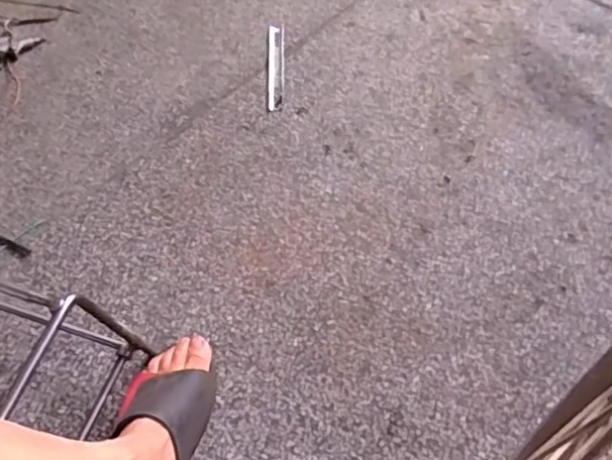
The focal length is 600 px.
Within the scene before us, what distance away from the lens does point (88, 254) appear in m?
0.76

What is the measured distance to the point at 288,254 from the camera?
2.438 feet

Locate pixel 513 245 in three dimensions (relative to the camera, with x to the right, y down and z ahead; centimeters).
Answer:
(25.1, 1.9, 72.7)

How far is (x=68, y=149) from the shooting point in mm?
857

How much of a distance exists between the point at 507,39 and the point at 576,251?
0.36 metres

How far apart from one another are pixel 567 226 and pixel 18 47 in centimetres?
87.1

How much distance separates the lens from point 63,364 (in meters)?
0.69

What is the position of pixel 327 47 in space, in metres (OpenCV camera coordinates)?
(0.033, -0.281, 0.926)

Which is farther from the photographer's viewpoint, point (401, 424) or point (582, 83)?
point (582, 83)

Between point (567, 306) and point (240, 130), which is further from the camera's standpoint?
point (240, 130)

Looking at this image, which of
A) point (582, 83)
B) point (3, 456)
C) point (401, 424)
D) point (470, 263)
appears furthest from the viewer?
point (582, 83)

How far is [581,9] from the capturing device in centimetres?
92.1

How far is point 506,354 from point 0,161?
72.4 cm

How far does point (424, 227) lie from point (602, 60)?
39.1 cm

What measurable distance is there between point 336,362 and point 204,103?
1.429 feet

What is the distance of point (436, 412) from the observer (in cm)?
63.3

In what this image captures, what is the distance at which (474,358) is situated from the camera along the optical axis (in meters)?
0.66

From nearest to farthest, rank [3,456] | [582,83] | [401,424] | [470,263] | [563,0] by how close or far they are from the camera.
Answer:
[3,456] → [401,424] → [470,263] → [582,83] → [563,0]

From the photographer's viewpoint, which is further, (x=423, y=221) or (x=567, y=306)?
(x=423, y=221)

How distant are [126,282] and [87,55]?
425 mm

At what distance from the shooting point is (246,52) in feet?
3.06

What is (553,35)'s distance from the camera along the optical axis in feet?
2.95

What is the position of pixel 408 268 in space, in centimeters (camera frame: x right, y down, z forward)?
(12.3, 4.6, 72.1)
